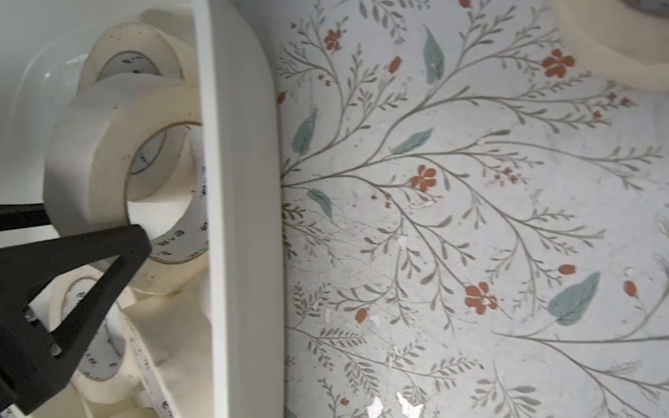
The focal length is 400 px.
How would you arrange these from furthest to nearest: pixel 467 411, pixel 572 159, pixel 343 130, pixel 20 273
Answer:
1. pixel 343 130
2. pixel 467 411
3. pixel 572 159
4. pixel 20 273

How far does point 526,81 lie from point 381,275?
13.6 cm

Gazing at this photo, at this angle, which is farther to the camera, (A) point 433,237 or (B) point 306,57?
(B) point 306,57

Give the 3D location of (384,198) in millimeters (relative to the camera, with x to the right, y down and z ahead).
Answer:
(33, -5, 264)

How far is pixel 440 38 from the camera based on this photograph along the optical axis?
249 mm

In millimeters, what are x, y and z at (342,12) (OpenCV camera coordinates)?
(7, -117, 281)

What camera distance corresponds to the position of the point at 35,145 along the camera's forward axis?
0.443 metres

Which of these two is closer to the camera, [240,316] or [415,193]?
[240,316]

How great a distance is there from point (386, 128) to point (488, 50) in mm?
72

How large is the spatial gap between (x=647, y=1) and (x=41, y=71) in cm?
49.2

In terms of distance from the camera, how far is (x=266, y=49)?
0.310m

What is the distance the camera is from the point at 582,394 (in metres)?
0.204

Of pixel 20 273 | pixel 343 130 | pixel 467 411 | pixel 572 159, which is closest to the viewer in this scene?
pixel 20 273

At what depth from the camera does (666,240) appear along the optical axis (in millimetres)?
190

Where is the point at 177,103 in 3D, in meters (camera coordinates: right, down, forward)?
(-0.083, -0.051, 0.236)

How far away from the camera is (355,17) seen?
0.907 ft

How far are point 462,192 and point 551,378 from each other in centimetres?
11.2

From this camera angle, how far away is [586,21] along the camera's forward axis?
18.2cm

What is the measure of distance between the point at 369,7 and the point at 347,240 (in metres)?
0.139

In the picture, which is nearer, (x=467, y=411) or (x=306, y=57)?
(x=467, y=411)

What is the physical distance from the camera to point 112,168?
0.720ft

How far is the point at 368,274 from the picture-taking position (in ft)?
0.879
